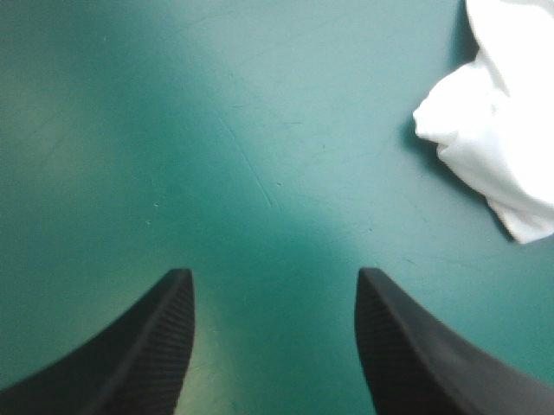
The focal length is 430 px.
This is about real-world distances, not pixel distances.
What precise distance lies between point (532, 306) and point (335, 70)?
0.656ft

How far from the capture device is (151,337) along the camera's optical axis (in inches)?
3.31

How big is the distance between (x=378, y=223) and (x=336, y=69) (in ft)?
0.36

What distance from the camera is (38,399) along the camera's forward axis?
0.202 ft

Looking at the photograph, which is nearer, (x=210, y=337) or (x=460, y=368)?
(x=460, y=368)

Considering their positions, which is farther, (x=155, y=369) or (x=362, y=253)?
(x=362, y=253)

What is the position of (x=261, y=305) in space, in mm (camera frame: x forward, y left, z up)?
(289, 8, -81)

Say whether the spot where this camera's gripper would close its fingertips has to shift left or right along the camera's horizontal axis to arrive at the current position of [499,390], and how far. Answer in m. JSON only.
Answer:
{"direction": "right", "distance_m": 0.032}

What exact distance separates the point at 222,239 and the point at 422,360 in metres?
0.23

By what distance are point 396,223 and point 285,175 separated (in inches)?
3.22

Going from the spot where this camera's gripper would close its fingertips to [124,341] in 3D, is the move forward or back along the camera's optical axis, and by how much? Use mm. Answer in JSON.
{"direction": "back", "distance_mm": 40}

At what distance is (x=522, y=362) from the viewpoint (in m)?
0.27

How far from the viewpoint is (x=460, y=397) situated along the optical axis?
6.2 centimetres

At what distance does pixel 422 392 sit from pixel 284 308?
221mm

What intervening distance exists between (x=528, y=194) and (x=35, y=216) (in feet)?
1.05

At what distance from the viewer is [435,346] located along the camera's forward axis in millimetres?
79

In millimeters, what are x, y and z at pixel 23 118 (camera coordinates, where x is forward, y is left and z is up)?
(318, 184, 50)

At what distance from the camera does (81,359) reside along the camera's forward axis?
0.07 m

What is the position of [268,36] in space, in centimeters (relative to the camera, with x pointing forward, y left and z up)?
(30.7, 0.3, 10.7)

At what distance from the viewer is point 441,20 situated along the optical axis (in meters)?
0.30

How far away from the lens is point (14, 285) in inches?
12.09

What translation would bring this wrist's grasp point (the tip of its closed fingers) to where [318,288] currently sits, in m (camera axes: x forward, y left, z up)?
(0.167, -0.028, -0.037)

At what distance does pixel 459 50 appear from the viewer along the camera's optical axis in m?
0.29

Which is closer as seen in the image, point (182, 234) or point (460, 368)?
point (460, 368)

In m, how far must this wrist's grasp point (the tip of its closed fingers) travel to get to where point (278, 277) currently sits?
0.17
